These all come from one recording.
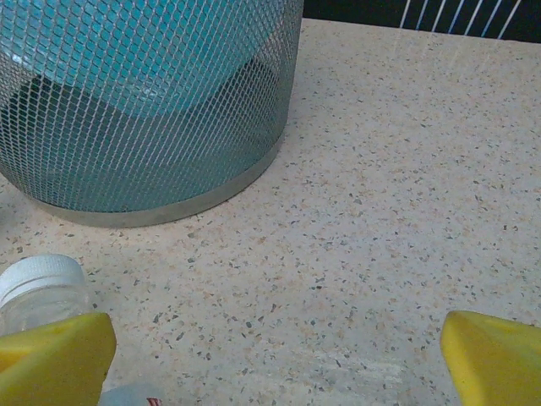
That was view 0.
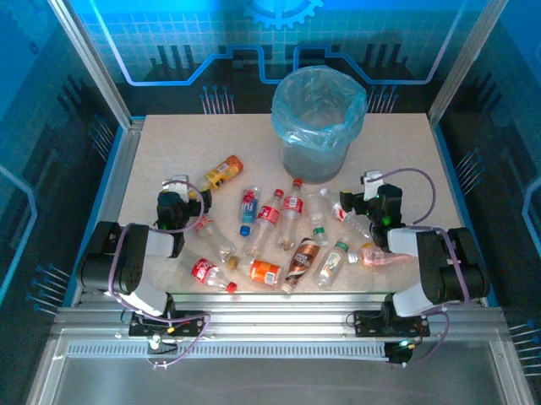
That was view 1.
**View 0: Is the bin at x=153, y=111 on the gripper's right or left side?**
Left, that's it.

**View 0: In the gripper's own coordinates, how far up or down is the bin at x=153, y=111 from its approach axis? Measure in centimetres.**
About 4.5 centimeters up.

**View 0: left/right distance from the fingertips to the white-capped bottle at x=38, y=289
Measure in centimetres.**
About 9.6 centimeters left, I think.

